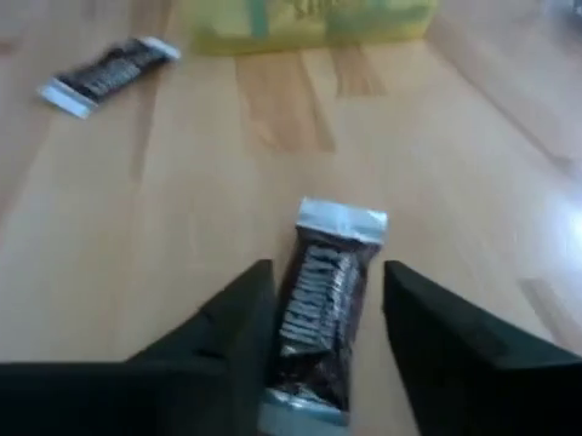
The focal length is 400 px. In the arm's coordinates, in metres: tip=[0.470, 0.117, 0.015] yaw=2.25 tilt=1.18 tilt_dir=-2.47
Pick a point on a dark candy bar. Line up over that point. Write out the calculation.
Dark candy bar: pixel (318, 311)
Going straight down, the gripper lands at: (335, 303)
Gap right in the picture ~ -0.005 m
Gap up in the picture ~ -0.003 m
Picture right, in the arm's axes = (cos(yaw), sin(yaw)) = (cos(2.25), sin(2.25)) = (-0.628, 0.778)
Picture up, in the arm's axes = (-sin(yaw), cos(yaw)) = (-0.778, -0.628)
Move = gap right * picture right + gap up * picture up = -0.005 * (-0.628, 0.778) + (-0.003) * (-0.778, -0.628) = (0.005, -0.002) m
New position = tip + move = (0.470, 0.117) + (0.005, -0.002) = (0.475, 0.115) m
Distance to move = sqrt(0.005**2 + (-0.002)**2) = 0.005 m
Lined up before moving (within 0.02 m)? 0.005 < 0.02, so yes
